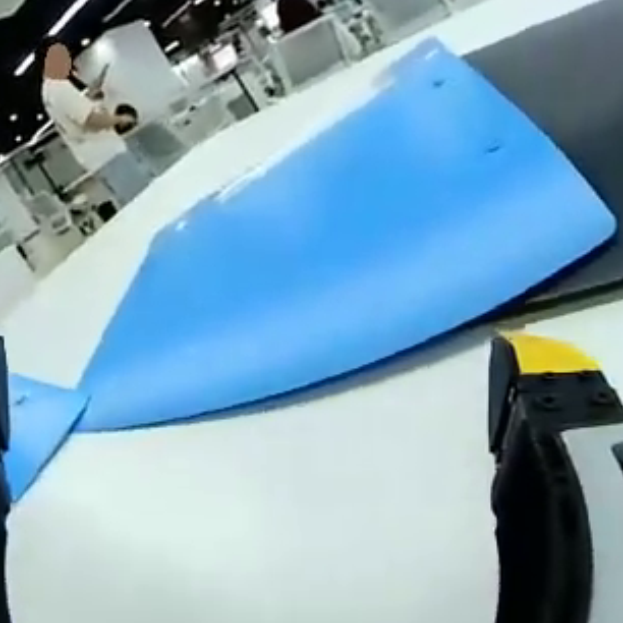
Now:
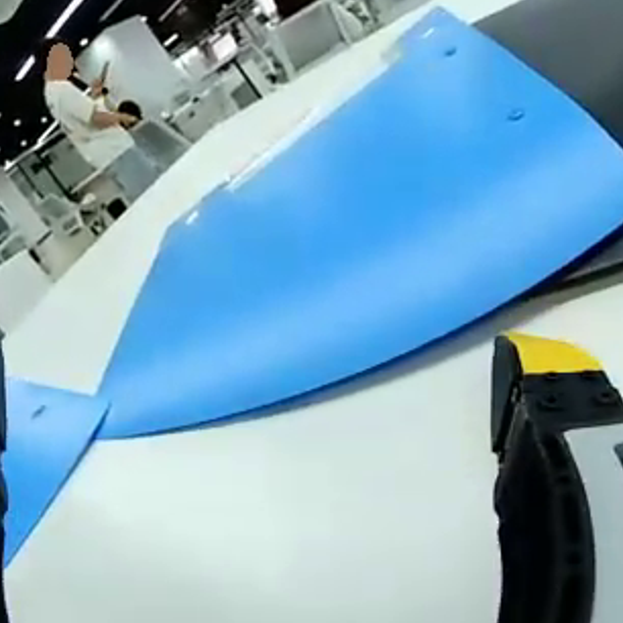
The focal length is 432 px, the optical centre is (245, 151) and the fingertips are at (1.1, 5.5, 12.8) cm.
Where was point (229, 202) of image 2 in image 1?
[219, 212]
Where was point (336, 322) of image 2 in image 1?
[313, 330]
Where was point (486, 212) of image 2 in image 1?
[454, 237]
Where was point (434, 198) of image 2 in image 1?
[407, 222]
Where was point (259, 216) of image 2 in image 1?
[247, 227]
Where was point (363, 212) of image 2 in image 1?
[340, 232]
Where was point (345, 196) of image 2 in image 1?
[323, 216]
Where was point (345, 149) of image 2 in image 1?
[333, 168]
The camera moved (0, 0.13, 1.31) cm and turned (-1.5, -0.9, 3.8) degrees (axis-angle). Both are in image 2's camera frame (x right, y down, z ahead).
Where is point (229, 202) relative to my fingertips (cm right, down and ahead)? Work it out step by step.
In image 1: (219, 212)
Lens distortion: small
Corrected for the turn = (219, 212) rotated by (1.5, 0.9, -3.8) degrees = (230, 202)
Disparity in x = 230 - 229 = 1 px, too small to triangulate
Depth ≈ 37.1 cm
Right of the camera = (x - centre x) × depth / focal length = (229 - 245) × 37.1 / 432 = -1.4 cm
Down from the camera = (y - centre y) × depth / focal length = (202 - 151) × 37.1 / 432 = 4.4 cm
Offset = (right, down, depth) - fingertips = (-1.4, 4.4, 37.1) - (1.1, 5.5, 12.8) = (-2.5, -1.1, 24.3) cm
Is that point where the fingertips would close? no
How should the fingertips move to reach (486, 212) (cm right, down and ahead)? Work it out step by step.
In image 1: (454, 237)
Lens distortion: too large to triangulate
Depth ≈ 15.0 cm
Right of the camera ≈ 9.5 cm
Down from the camera ≈ 2.4 cm
Offset = (right, down, depth) - fingertips = (9.5, 2.4, 15.0) - (1.1, 5.5, 12.8) = (8.4, -3.1, 2.2) cm
Is that point where the fingertips would close? no
